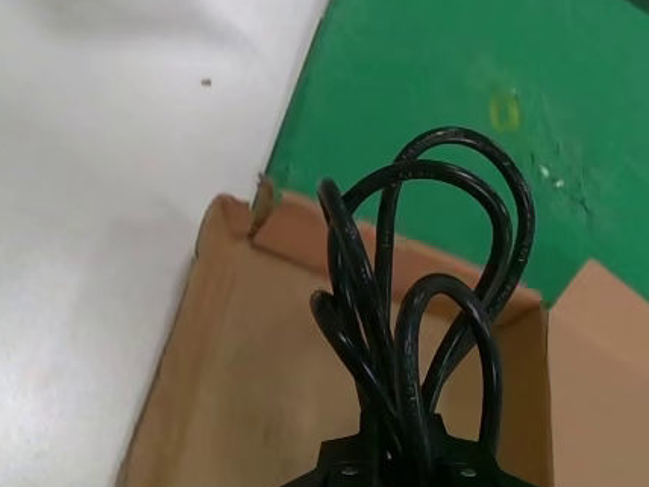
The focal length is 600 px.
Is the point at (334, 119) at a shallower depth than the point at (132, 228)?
no

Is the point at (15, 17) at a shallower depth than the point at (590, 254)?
yes

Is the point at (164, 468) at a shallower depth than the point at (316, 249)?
yes

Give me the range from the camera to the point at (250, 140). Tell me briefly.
The z-distance from the camera to the point at (250, 140) is 393 millimetres.

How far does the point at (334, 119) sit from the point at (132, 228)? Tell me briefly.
The estimated distance from the point at (334, 119) to the point at (132, 228) is 162 millimetres.

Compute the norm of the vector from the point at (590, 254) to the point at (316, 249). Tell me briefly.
The straight-line distance between the point at (590, 254) and the point at (316, 249) is 260 millimetres.

